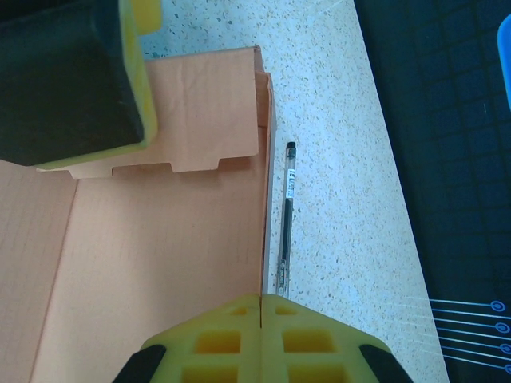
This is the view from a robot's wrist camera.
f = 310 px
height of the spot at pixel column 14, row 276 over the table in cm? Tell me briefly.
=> It's 1.9cm up.
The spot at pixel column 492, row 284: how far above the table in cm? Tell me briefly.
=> It's 8.5cm up.
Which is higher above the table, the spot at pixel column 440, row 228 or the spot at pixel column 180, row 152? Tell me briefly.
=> It's the spot at pixel column 180, row 152.
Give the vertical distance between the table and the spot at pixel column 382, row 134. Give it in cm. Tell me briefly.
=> Its height is 0.0cm.
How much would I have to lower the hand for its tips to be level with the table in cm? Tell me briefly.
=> The tips are 10.8cm up.
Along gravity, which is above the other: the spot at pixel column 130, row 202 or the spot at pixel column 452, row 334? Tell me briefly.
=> It's the spot at pixel column 130, row 202.
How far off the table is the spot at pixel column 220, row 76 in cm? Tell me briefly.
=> Its height is 9.3cm.
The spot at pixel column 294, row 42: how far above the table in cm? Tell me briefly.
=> Its height is 0.0cm.
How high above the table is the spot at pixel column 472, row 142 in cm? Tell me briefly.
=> It's 9.6cm up.
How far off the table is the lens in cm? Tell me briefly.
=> The camera is at 17.7cm.
